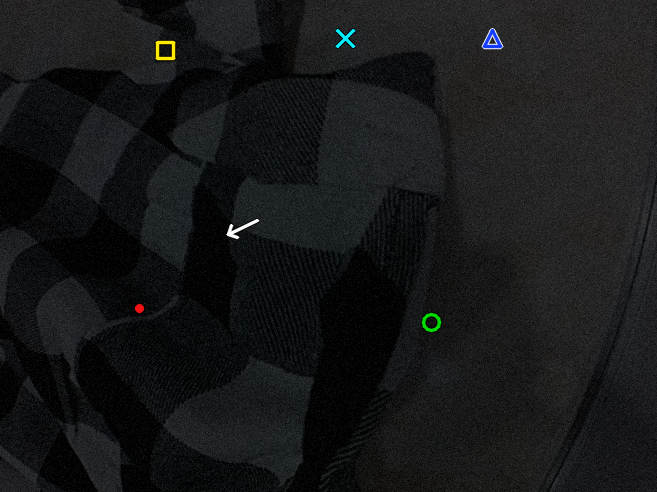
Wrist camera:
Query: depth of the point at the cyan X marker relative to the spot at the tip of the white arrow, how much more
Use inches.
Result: 1.2 inches
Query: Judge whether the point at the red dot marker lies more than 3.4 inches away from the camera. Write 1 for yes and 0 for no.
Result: 1
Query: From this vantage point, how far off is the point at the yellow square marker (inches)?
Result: 7.4 inches
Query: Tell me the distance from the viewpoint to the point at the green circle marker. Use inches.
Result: 7.9 inches
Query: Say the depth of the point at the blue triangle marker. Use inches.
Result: 7.3 inches
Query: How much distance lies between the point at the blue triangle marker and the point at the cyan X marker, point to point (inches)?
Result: 2.8 inches
